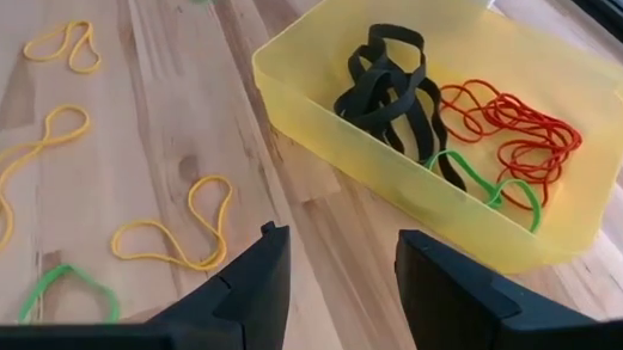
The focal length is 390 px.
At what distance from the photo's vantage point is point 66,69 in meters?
0.369

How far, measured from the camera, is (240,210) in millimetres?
298

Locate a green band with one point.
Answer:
(483,184)

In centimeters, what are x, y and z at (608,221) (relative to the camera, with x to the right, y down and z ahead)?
(23.6, 3.7, 30.8)

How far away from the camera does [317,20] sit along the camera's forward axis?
0.340 meters

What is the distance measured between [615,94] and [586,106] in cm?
2.8

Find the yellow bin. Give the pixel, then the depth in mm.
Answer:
(316,59), 379 mm

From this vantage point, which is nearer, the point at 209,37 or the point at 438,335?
the point at 438,335

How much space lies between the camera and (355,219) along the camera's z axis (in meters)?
0.299

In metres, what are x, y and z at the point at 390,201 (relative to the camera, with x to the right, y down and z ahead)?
(0.061, 0.020, 0.305)

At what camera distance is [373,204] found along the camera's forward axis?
1.003ft

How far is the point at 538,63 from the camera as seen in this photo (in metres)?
0.372

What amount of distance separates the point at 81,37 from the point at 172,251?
0.264 meters

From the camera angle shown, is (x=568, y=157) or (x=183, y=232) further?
(x=568, y=157)

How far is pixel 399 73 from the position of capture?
0.349 meters

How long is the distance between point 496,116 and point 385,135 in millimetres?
109

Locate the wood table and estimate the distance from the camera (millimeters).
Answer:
(160, 112), 346 millimeters

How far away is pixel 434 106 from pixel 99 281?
301 mm

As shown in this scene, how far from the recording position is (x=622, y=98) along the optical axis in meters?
0.319
